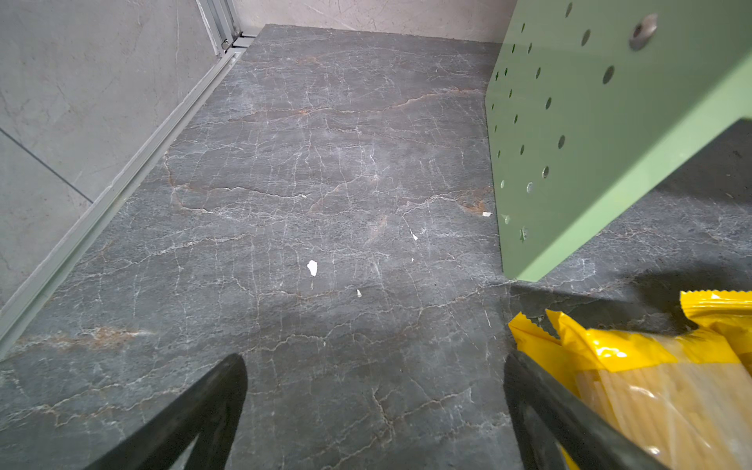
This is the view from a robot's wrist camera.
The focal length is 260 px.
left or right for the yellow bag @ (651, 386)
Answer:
Right.
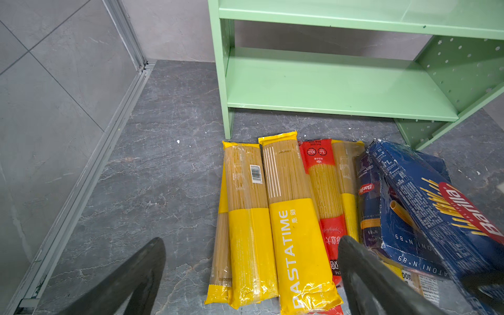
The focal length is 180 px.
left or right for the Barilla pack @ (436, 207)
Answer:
Right.
